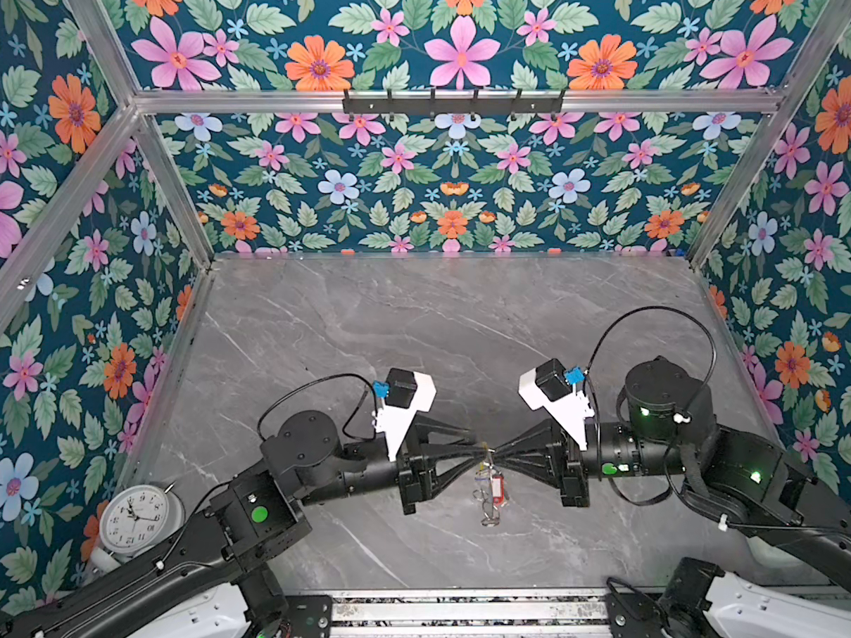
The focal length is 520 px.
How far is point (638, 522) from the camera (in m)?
0.85
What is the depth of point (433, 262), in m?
1.22
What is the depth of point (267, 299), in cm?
115.1
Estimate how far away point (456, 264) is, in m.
1.22
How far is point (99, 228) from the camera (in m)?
0.90
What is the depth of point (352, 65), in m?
0.91
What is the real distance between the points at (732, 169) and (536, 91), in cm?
47.3
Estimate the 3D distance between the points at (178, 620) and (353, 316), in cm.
64.7
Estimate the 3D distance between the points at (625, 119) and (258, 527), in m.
0.94
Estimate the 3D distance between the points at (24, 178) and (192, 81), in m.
0.33
